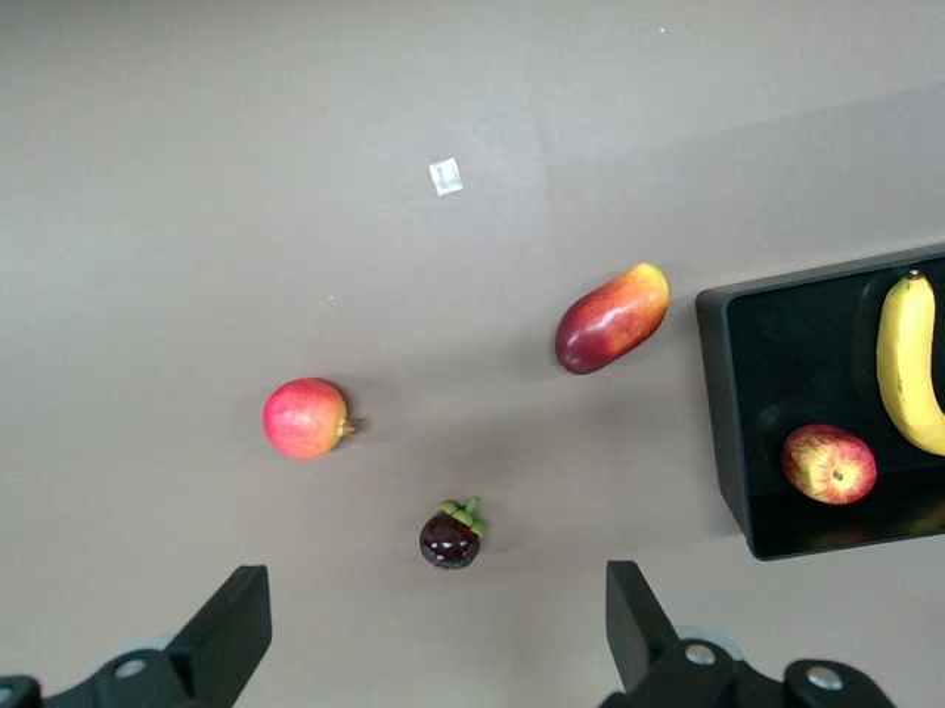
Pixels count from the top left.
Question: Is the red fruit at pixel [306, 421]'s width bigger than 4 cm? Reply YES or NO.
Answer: YES

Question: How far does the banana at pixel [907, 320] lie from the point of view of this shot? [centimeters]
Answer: 51.1

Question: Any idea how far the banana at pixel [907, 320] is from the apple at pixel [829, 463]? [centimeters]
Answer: 14.7

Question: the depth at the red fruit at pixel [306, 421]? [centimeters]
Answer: 52.7

